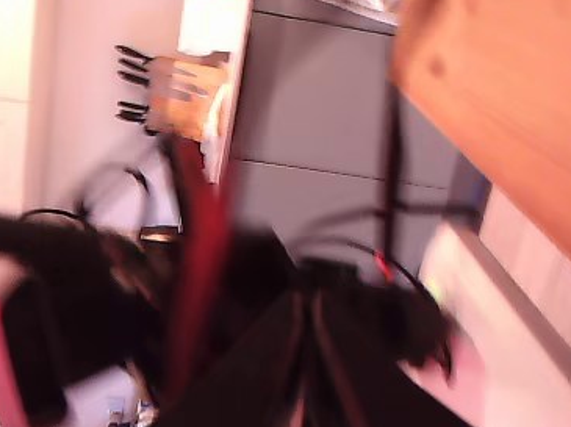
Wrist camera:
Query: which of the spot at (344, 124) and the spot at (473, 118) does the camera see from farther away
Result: The spot at (344, 124)
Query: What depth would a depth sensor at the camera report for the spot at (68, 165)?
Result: 2.74 m
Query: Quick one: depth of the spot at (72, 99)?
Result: 2.65 m
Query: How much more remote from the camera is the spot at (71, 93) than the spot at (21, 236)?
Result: 2.30 m
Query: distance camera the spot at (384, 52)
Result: 2.19 m
